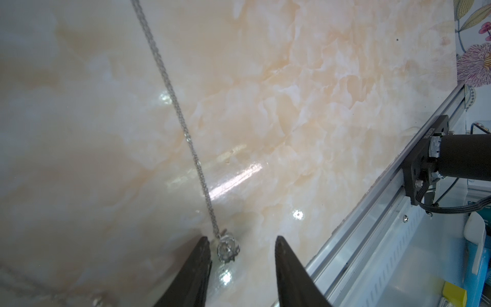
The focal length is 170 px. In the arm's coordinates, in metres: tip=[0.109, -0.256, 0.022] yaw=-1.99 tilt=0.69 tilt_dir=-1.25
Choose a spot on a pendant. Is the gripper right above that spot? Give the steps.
Pendant: pixel (227, 248)
Going straight down, the gripper lands at: (232, 235)
Offset right in the image: about -0.003 m
Offset up in the image: about -0.007 m
Image right, in the arm's axes = (cos(yaw), sin(yaw)) = (cos(-1.99), sin(-1.99)) = (-0.407, -0.913)
Image up, in the arm's axes = (-sin(yaw), cos(yaw)) = (0.913, -0.407)
Move = offset right * image right + offset up * image up = -0.003 * (-0.407, -0.913) + (-0.007) * (0.913, -0.407) = (-0.005, 0.006) m
Target = tip + move = (0.109, -0.256) + (-0.005, 0.006) = (0.104, -0.250) m
Distance to move = sqrt((-0.005)^2 + 0.006^2) = 0.008 m
Lined up (within 0.02 m)? 0.008 < 0.02, so yes
